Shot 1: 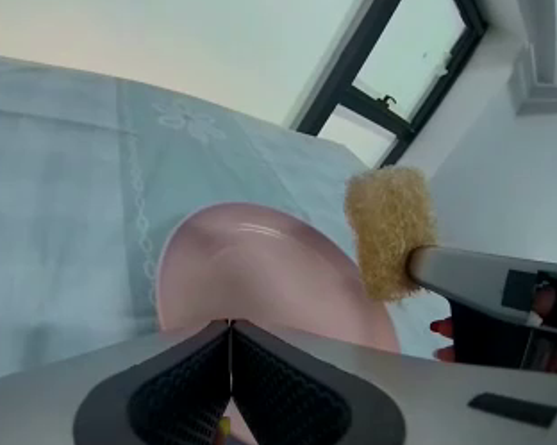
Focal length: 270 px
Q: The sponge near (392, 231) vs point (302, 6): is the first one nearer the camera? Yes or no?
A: Yes.
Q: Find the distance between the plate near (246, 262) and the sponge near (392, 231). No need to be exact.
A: approx 16 cm
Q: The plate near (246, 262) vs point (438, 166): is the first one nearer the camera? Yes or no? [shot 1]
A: Yes.
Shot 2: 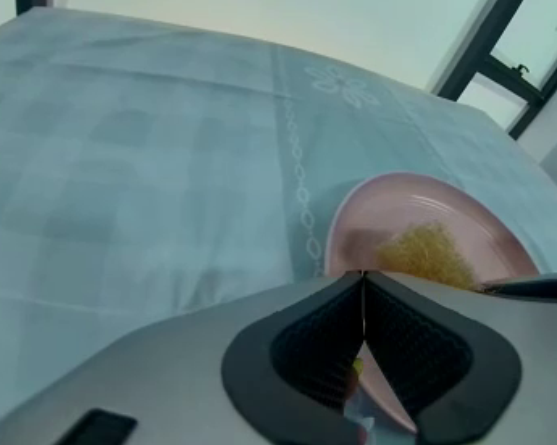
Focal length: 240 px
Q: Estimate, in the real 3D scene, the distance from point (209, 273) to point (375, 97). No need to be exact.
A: ~41 cm
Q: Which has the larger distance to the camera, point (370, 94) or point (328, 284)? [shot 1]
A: Point (370, 94) is further away.
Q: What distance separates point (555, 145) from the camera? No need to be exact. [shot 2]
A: It's about 79 cm away.
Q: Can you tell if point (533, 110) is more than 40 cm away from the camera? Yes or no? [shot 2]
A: Yes.
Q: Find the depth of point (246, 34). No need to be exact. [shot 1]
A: Somewhere near 79 cm.
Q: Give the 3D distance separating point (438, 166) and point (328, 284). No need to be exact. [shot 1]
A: Around 158 cm, point to point.
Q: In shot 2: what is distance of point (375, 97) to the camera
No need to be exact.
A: About 39 cm from the camera.
